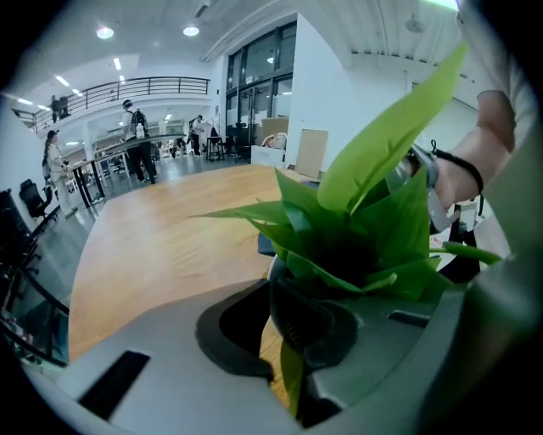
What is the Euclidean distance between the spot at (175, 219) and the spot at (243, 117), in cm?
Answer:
515.6
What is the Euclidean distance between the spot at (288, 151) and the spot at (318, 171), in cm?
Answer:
94.5
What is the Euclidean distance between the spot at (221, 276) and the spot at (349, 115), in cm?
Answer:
310.0
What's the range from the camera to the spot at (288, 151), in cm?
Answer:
303.1
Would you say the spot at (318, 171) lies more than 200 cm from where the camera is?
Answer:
yes
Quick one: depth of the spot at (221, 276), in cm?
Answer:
18.4
